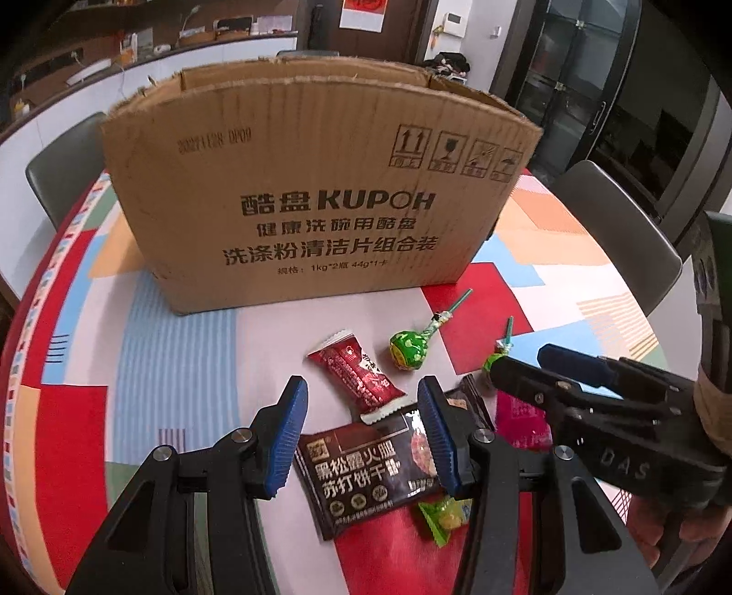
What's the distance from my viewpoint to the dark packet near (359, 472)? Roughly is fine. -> 5 inches
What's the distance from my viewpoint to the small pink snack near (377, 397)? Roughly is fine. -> 6 inches
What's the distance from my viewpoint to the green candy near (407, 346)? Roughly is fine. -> 7 inches
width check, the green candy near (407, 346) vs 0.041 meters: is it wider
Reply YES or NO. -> NO
